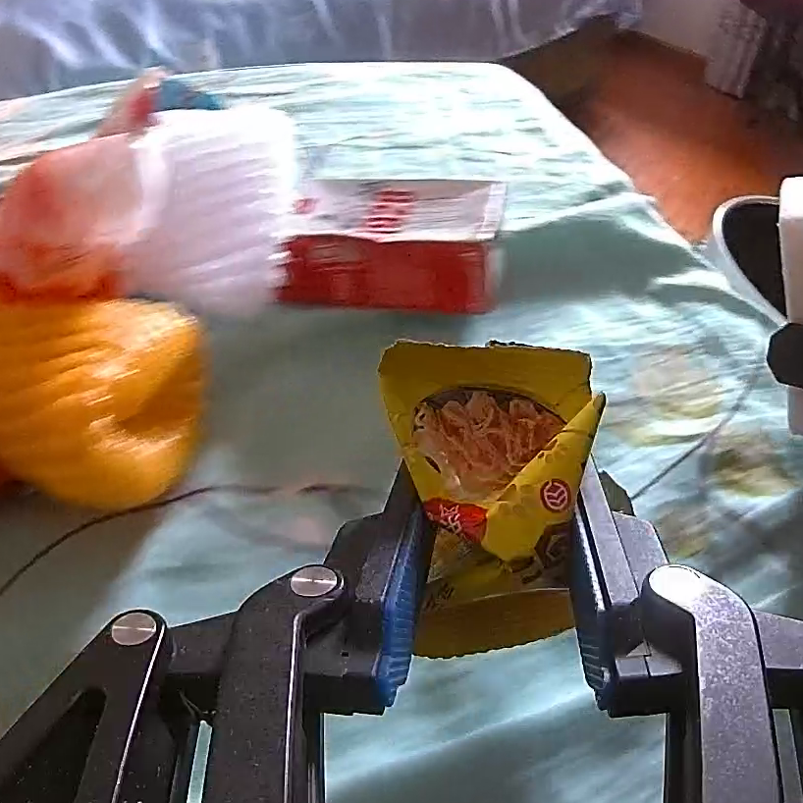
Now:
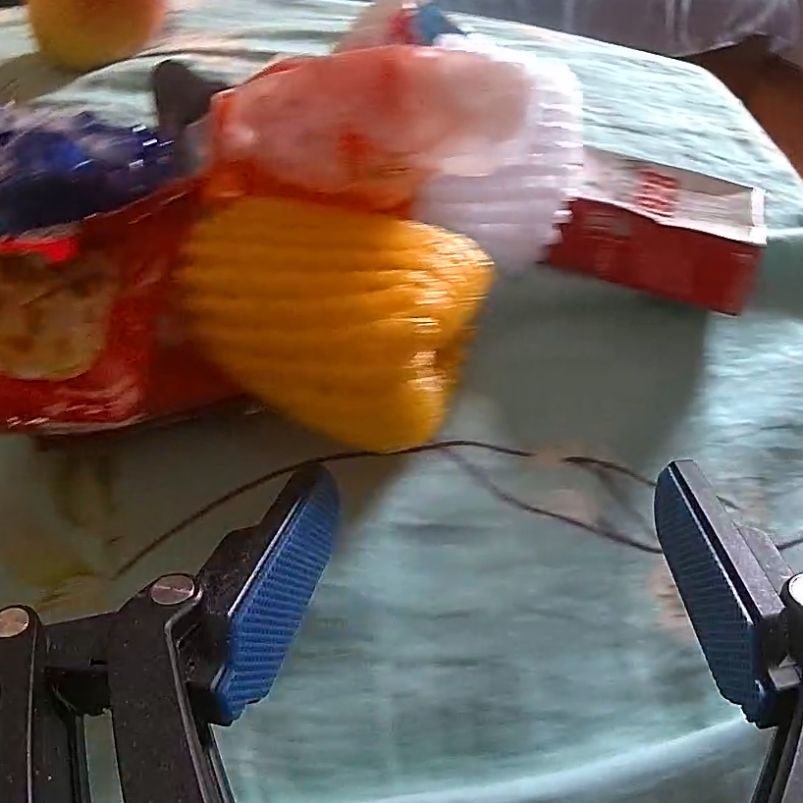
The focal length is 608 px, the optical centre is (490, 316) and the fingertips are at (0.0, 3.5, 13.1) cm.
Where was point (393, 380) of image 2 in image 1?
[82, 447]
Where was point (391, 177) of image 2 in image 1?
[70, 267]
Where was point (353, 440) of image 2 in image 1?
[90, 502]
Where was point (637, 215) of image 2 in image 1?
[358, 239]
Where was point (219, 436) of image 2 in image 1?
[16, 515]
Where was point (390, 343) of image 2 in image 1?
[73, 416]
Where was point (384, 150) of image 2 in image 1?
[54, 246]
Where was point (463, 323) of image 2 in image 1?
[159, 383]
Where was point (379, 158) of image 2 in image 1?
[53, 254]
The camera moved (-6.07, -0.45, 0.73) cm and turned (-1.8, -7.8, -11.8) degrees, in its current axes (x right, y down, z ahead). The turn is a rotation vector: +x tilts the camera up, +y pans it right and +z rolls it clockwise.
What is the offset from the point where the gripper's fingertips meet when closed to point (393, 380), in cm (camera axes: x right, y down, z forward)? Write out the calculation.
Match in image 1: (82, 447)
Lens distortion: too large to triangulate
Depth ≈ 11.9 cm
Right of the camera = (x - centre x) · depth / focal length = (393 - 490) · 11.9 / 608 = -1.9 cm
Down from the camera = (y - centre y) · depth / focal length = (380 - 316) · 11.9 / 608 = 1.3 cm
Offset = (right, down, depth) - fingertips = (-1.9, 1.3, 11.9) - (0.0, 3.5, 13.1) = (-1.9, -2.2, -1.2) cm
Between the fingers? no
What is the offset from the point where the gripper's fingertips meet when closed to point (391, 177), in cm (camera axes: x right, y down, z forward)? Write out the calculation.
Match in image 1: (70, 267)
Lens distortion: too large to triangulate
Depth ≈ 13.9 cm
Right of the camera = (x - centre x) · depth / focal length = (391 - 490) · 13.9 / 608 = -2.3 cm
Down from the camera = (y - centre y) · depth / focal length = (177 - 316) · 13.9 / 608 = -3.2 cm
Offset = (right, down, depth) - fingertips = (-2.3, -3.2, 13.9) - (0.0, 3.5, 13.1) = (-2.3, -6.7, 0.8) cm
Between the fingers? no
